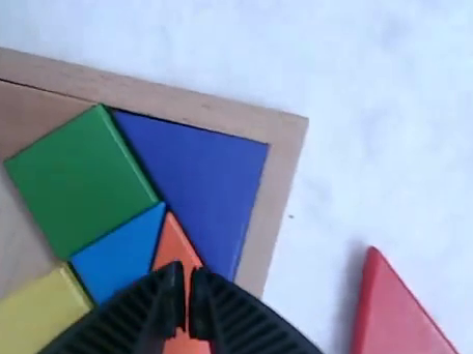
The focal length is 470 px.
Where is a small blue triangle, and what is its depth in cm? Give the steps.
Pixel: (121, 254)
Opposite edges: (82, 282), (160, 232)
Span in pixels = √((160 − 82)² + (282 − 232)²) = 93 px
Actual span ≈ 2.8 cm
Distance = focal length × actual span / span in pixels = 470 × 2.8 / 93 = 14.2 cm
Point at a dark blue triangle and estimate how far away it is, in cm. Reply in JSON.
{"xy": [199, 187], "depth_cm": 14.0}
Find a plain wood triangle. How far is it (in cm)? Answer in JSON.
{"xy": [14, 114], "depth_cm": 14.1}
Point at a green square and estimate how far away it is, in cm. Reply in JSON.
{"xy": [80, 180], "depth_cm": 14.1}
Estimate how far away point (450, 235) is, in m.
0.147
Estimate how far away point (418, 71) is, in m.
0.143
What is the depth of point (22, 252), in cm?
15.2
